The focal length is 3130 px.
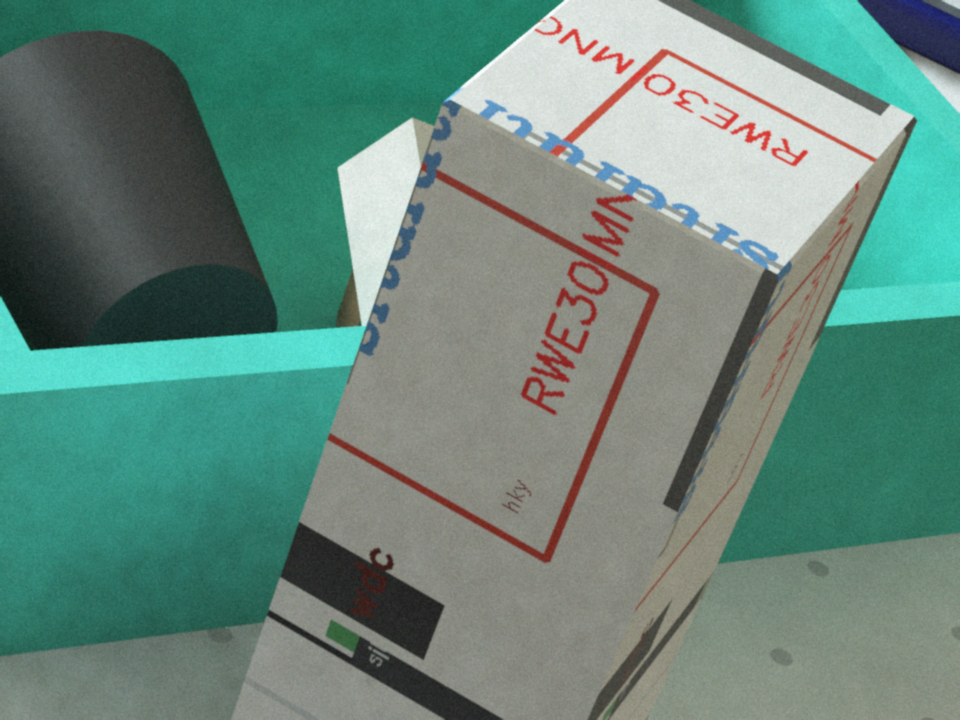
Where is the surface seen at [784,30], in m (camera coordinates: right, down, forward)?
(0.084, -0.091, 0.862)

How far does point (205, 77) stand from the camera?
0.84 m

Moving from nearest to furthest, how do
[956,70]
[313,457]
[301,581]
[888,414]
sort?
[301,581], [313,457], [888,414], [956,70]

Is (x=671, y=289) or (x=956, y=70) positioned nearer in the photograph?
(x=671, y=289)

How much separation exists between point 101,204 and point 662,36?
186 mm

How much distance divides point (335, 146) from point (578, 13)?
12.08 inches

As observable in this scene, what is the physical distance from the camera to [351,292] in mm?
778

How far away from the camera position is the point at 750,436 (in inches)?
22.47

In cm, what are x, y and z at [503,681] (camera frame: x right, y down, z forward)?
(0.4, 5.8, 56.8)

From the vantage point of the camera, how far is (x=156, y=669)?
2.223 ft

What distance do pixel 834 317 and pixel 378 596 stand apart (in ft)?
0.63

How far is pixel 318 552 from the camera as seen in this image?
0.57 m

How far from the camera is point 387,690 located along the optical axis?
1.906 ft

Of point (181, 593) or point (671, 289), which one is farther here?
point (181, 593)

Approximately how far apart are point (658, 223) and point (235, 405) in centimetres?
16.3

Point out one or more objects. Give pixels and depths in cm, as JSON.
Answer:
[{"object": "cup", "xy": [116, 202], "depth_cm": 69.9}]

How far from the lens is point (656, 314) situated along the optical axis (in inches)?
20.40

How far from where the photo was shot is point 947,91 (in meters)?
0.99
